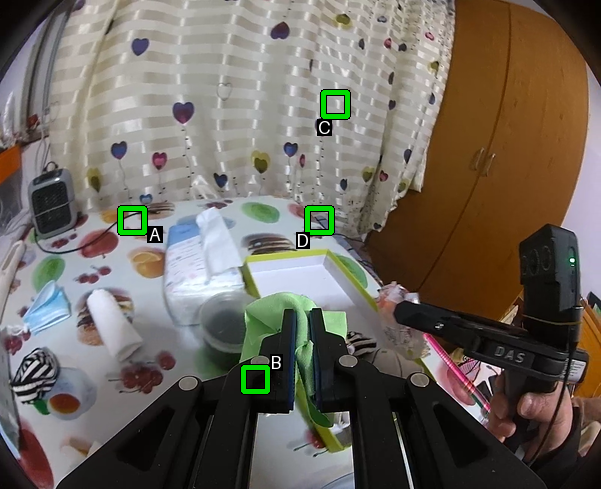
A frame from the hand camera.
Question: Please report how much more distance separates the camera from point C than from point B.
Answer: 58.5 cm

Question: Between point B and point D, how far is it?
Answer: 82.8 cm

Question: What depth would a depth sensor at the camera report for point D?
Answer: 87.4 cm

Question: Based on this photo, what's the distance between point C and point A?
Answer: 69.4 cm

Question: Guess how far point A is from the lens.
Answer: 38.7 cm

